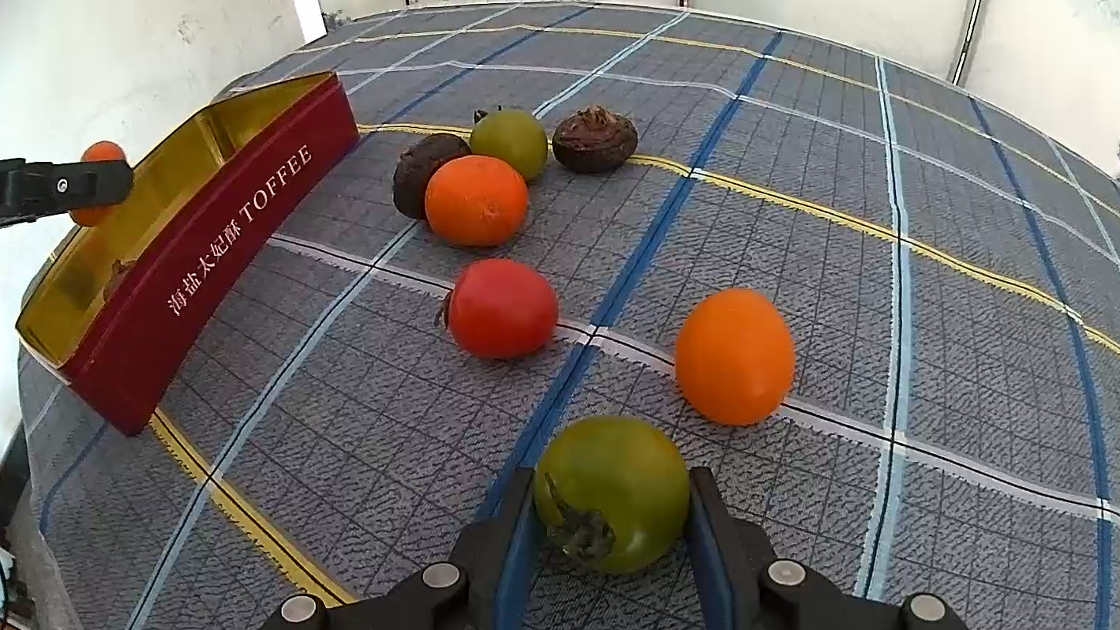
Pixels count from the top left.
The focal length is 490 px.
If the picture were rotated 90 degrees to the left, would the orange fruit at (735, 355) sit below or above the mandarin at (476, 200)? above
If you slide a sheet of paper down over the printed photo from its top edge, which of the mandarin at (476, 200) or the red tomato at (502, 306) gets hidden first? the mandarin
If the green fruit at (508, 141) and the orange fruit at (735, 355) exchange spots in this image, where does the green fruit at (508, 141) sit relative to the orange fruit at (735, 355), left or right? right
